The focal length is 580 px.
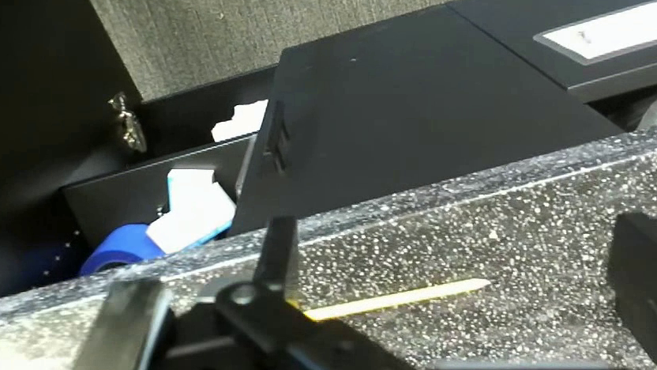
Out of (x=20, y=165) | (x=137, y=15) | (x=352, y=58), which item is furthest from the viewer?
(x=137, y=15)

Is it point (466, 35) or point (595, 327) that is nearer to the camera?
point (595, 327)

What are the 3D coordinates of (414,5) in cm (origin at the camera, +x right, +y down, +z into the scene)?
(17.3, -36.2, 115.4)

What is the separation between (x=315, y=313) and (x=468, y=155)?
17.8 cm

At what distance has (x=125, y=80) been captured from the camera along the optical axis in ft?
3.577

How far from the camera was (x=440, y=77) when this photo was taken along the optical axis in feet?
2.199

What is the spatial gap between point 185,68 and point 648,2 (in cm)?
85.5

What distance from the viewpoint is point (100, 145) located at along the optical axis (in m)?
0.927

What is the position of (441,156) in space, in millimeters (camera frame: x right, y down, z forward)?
(94, -23, 479)

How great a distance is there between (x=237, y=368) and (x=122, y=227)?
0.745 metres

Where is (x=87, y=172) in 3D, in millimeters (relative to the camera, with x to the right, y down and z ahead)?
(-351, -18, 863)

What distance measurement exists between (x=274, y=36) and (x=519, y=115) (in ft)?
2.496

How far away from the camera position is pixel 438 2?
1.154 metres

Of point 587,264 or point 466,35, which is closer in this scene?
point 587,264

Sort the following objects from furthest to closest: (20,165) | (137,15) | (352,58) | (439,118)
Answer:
(137,15) > (352,58) > (20,165) > (439,118)

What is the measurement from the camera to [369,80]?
0.750m

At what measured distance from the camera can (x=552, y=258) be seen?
0.390 meters

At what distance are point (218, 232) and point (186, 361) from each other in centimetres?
62.6

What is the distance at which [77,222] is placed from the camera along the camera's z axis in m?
0.800

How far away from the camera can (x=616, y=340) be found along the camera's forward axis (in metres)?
0.417

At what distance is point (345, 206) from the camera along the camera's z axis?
17.50 inches

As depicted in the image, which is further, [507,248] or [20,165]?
[20,165]

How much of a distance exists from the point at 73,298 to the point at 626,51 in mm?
545
